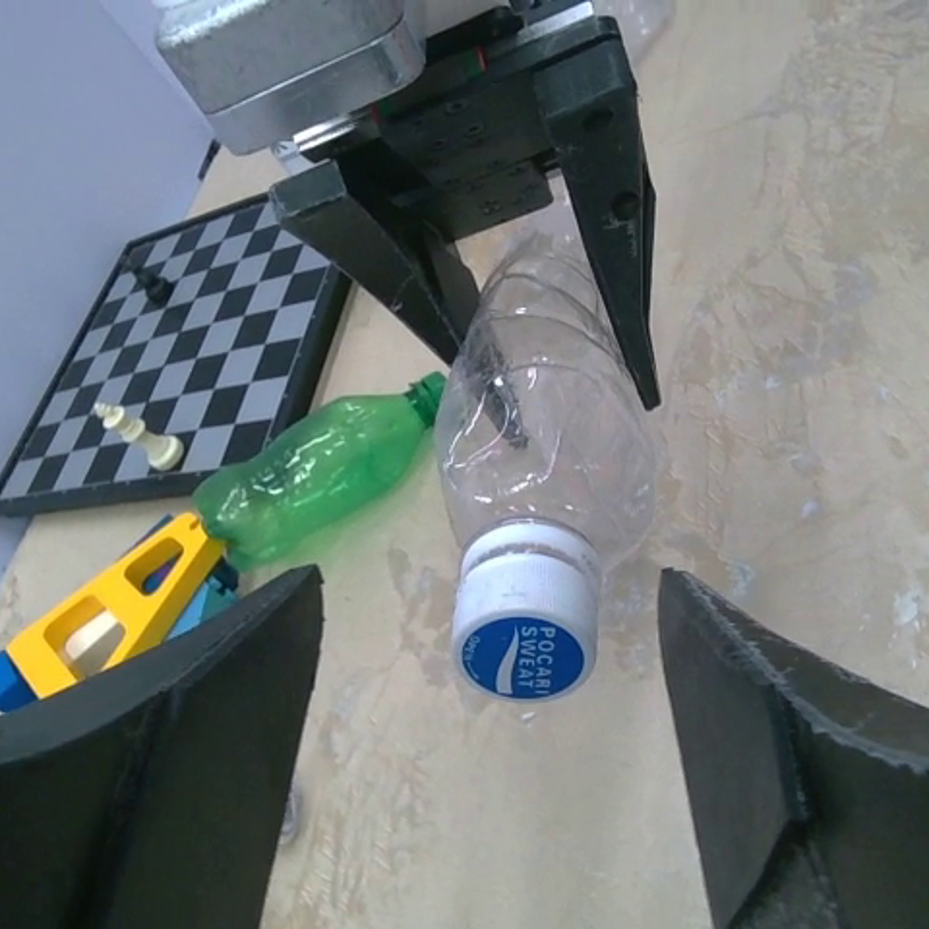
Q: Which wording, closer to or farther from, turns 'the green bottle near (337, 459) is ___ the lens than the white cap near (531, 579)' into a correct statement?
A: Farther from
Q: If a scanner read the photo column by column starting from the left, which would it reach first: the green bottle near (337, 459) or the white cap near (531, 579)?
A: The green bottle
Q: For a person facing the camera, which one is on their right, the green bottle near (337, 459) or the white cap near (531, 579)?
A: The green bottle
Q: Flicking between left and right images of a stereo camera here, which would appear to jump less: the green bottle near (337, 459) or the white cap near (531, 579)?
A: The green bottle
